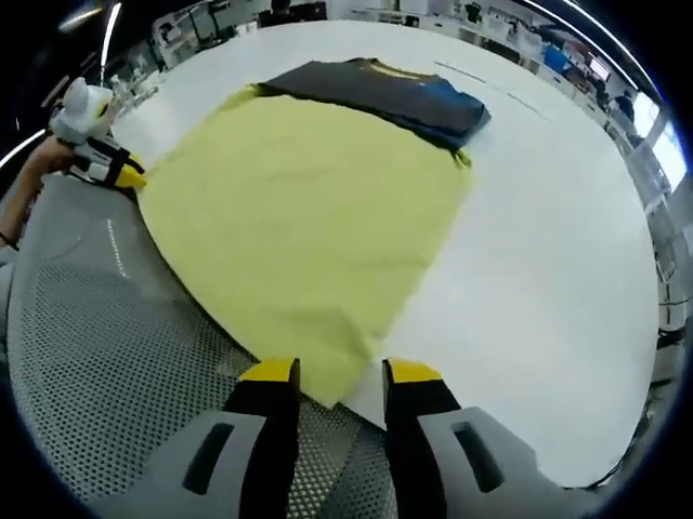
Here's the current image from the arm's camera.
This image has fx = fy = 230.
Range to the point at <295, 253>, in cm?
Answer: Looks like 15.9 centimeters.
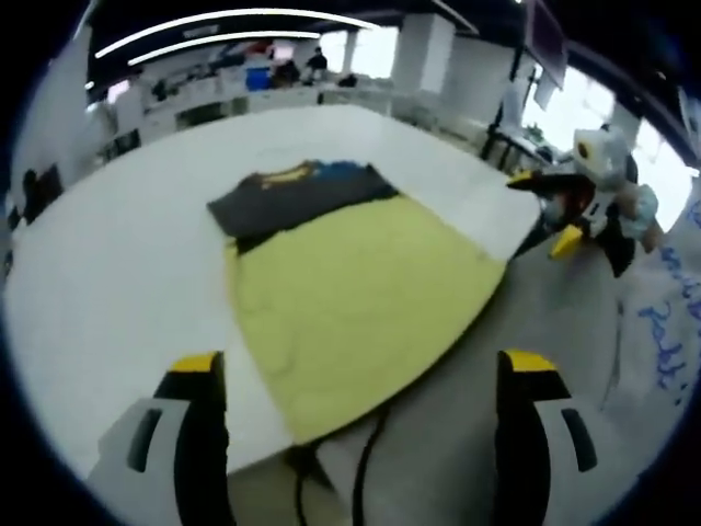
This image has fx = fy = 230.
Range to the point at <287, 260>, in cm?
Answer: Looks like 28.1 centimeters.
